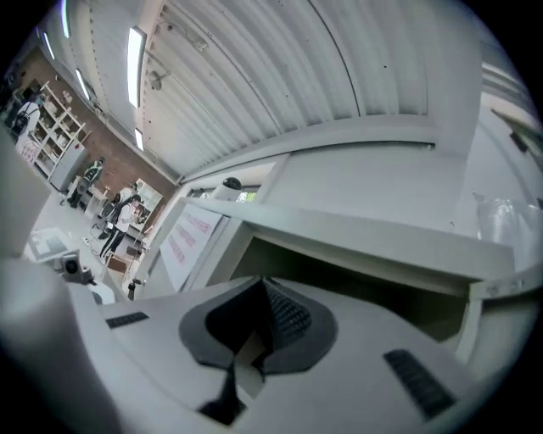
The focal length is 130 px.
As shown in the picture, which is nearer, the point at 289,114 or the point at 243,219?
the point at 243,219

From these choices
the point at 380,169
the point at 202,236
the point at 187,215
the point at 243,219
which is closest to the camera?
the point at 243,219

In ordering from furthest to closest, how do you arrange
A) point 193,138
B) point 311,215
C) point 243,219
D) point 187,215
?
point 193,138 → point 187,215 → point 243,219 → point 311,215

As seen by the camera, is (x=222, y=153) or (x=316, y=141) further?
(x=222, y=153)

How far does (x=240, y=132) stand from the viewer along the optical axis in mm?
1333

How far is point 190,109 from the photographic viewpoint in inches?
47.57

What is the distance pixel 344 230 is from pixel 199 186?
3.173 m

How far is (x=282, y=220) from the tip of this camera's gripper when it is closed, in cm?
6.1

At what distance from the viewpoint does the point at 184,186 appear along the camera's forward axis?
3413mm

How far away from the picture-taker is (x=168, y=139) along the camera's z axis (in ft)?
6.574

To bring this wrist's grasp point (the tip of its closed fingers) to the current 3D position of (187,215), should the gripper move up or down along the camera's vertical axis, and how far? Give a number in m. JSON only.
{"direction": "up", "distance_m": 0.052}

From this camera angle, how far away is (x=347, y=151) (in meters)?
0.733

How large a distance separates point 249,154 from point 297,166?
66.0 cm

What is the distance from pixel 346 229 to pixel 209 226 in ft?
0.677

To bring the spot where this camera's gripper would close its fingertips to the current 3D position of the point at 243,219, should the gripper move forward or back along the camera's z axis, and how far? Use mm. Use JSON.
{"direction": "forward", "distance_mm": 72}

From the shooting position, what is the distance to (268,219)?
0.496 ft

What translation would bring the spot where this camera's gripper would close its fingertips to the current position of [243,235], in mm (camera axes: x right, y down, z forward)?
(-29, -25, 72)

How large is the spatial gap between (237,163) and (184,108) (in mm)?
1078

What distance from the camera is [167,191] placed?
140.50 inches

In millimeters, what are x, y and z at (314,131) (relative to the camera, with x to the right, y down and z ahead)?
(353, -644, 858)

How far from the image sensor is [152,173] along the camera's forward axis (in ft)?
10.076

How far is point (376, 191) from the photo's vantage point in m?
0.513

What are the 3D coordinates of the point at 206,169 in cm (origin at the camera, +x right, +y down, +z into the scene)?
(-114.5, -85.4, 216.8)

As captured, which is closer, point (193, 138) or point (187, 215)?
point (187, 215)

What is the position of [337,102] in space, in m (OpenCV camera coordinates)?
(0.490, -0.802, 0.675)

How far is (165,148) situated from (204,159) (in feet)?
4.443

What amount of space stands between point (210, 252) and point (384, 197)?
71.0 centimetres
